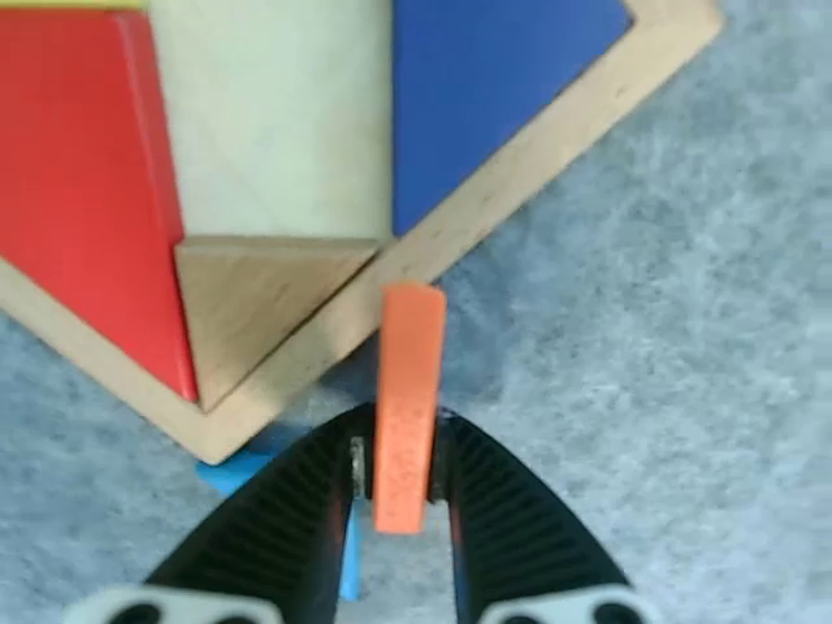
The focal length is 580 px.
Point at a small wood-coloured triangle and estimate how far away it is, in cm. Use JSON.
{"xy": [267, 298], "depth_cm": 10.5}
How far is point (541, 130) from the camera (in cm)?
9.3
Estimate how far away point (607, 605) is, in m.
0.075
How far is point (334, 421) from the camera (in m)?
0.114
